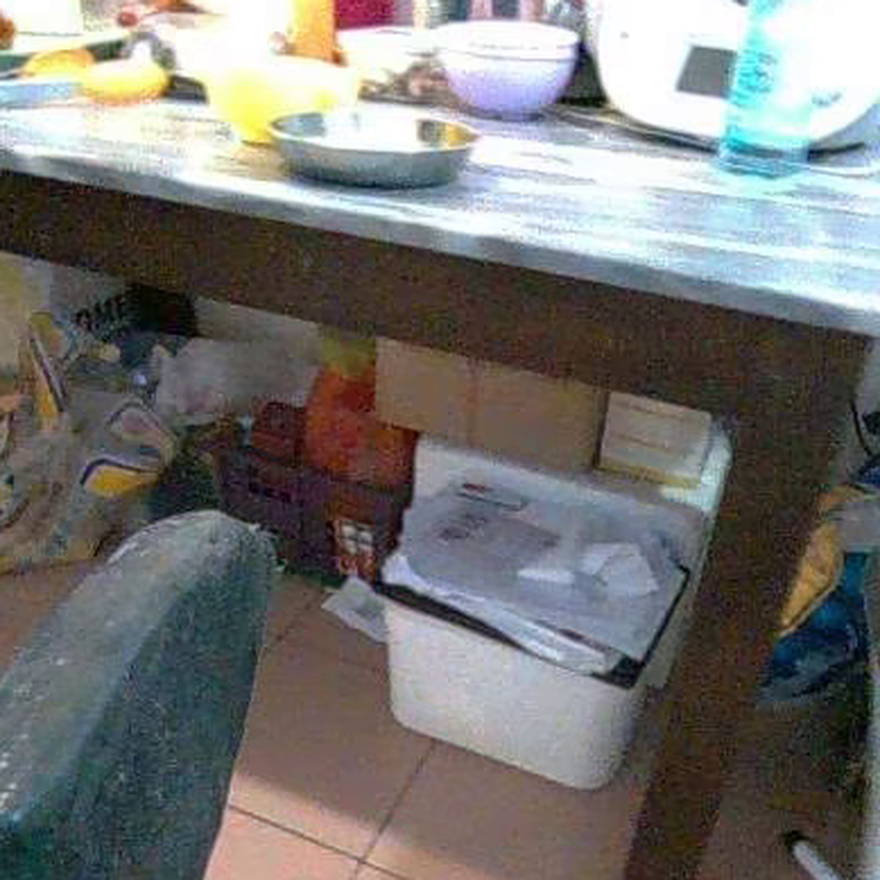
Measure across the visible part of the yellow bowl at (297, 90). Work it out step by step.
Real size ≈ 11.5 cm
Endpoints: (217, 112), (355, 75)
Size in pixels = √((355 - 217)² + (112 - 75)²) = 143 px
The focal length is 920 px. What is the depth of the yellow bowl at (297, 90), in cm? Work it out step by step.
Depth = focal length · real size / size in pixels = 920 · 11.5 / 143 = 74.0 cm
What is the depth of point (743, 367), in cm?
57.5
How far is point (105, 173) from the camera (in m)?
0.65
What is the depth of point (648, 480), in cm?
118.6
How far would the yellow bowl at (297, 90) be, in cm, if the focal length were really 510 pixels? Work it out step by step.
Depth = focal length · real size / size in pixels = 510 · 11.5 / 143 = 41.0 cm
